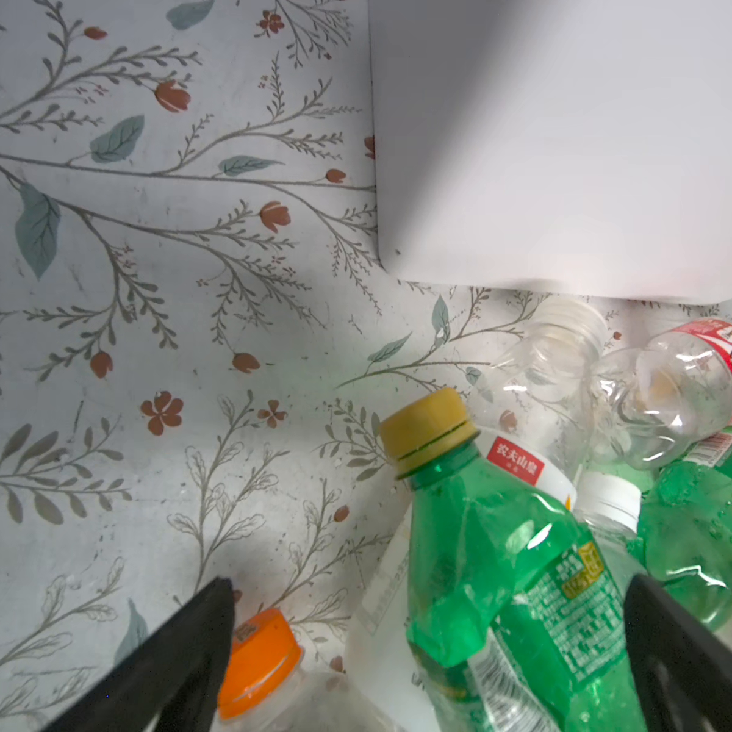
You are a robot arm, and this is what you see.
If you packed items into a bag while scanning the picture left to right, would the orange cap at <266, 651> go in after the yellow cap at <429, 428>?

no

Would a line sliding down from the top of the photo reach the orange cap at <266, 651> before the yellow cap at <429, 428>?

no

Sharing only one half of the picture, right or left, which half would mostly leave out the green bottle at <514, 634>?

left

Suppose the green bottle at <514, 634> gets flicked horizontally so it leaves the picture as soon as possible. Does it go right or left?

right

